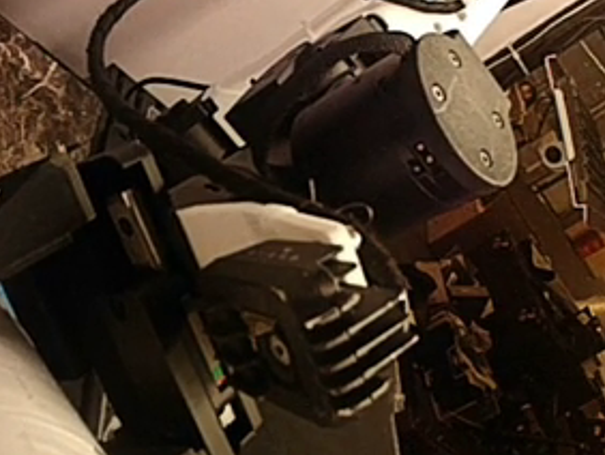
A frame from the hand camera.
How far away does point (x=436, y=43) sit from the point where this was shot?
0.245 m
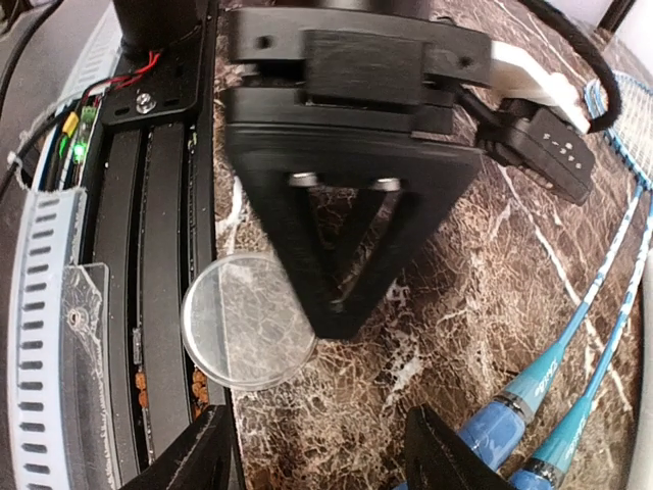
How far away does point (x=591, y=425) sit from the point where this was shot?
0.144 m
